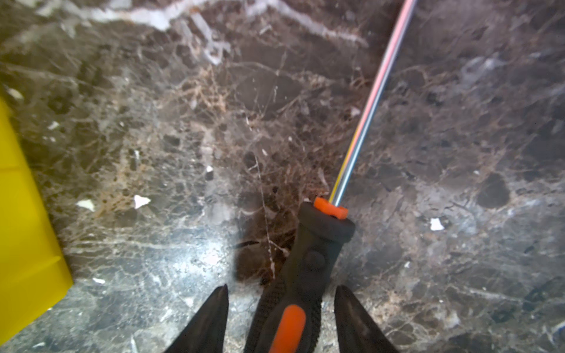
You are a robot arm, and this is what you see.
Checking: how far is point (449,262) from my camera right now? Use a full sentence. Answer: Relative to the camera, point (449,262) sits at a depth of 4.1 inches.
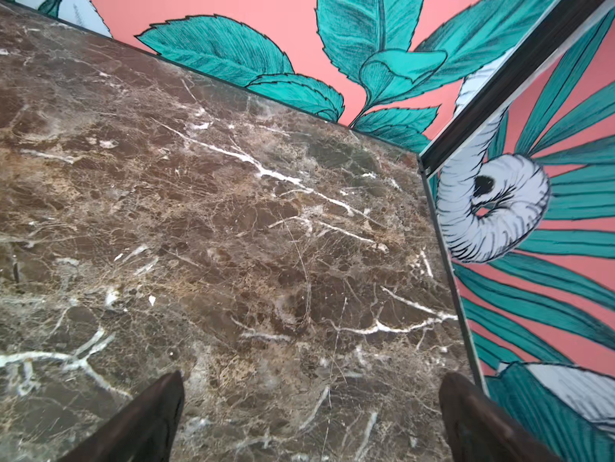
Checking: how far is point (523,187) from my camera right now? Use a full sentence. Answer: Relative to the camera, point (523,187) sits at a depth of 14.6 inches.
